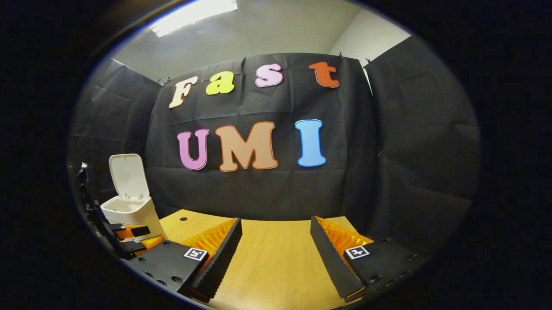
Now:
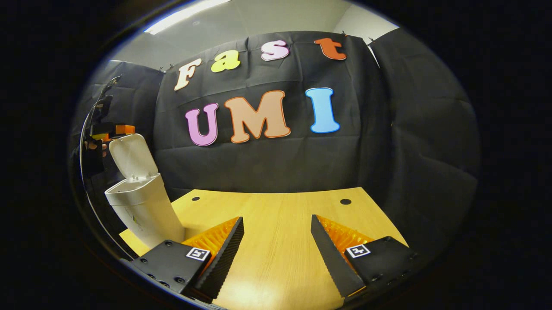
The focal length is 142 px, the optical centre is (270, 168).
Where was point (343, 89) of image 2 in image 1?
[333, 120]
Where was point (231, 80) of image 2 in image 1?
[224, 106]
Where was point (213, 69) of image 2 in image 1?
[207, 90]
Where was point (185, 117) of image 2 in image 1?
[176, 138]
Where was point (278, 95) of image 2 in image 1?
[268, 127]
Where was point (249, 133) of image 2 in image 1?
[237, 163]
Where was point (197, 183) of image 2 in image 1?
[185, 204]
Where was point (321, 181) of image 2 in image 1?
[305, 212]
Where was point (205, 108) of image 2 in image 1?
[196, 133]
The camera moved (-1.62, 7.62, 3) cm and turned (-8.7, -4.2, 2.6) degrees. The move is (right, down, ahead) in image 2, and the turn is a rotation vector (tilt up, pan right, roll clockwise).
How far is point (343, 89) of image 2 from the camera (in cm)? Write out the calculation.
Match in image 1: (333, 120)
Lens distortion: too large to triangulate
Estimated depth ≈ 61.0 cm
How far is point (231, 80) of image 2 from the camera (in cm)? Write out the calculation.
Match in image 1: (224, 106)
Lens distortion: too large to triangulate
Estimated depth ≈ 74.9 cm
